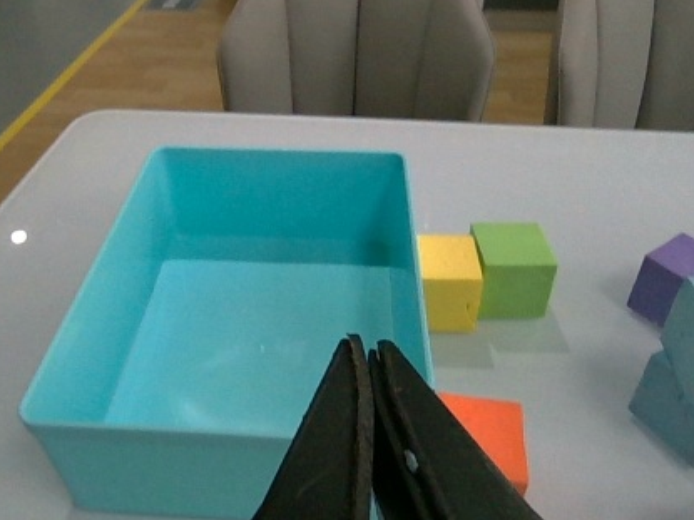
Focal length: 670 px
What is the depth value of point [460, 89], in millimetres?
Its depth is about 1016 millimetres.
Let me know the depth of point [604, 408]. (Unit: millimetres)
About 524 millimetres.
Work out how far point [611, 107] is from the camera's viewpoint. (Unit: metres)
Depth: 1.119 metres.
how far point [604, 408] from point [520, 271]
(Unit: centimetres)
Straight line: 12.1 centimetres.
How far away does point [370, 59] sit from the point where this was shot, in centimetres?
Estimated at 103.9 centimetres.
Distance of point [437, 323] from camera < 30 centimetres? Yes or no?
no
